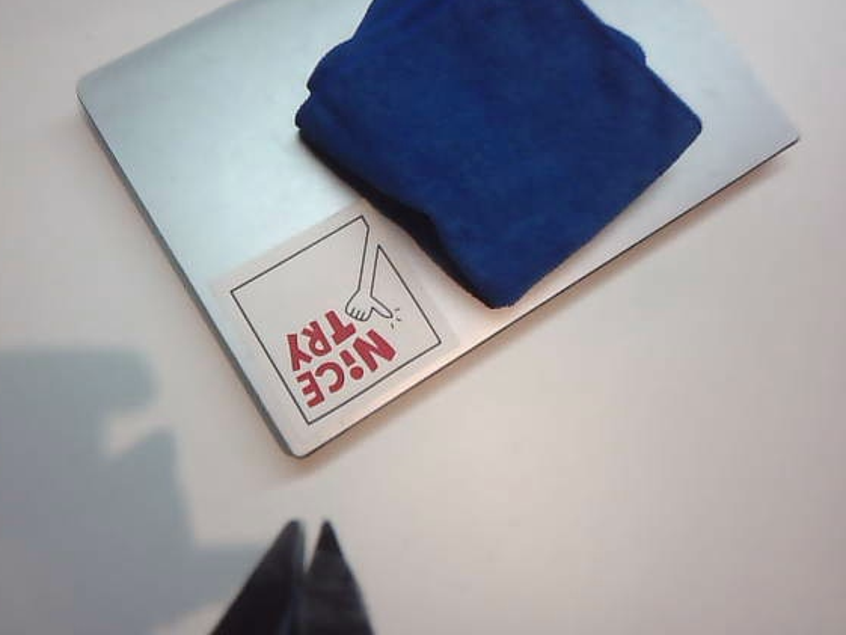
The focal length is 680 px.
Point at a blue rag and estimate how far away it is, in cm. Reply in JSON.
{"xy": [492, 115], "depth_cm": 34.4}
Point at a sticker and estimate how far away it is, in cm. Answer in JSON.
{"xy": [331, 309], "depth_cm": 34.3}
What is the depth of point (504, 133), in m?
0.343
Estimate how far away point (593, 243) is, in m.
0.359
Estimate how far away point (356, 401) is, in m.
0.331
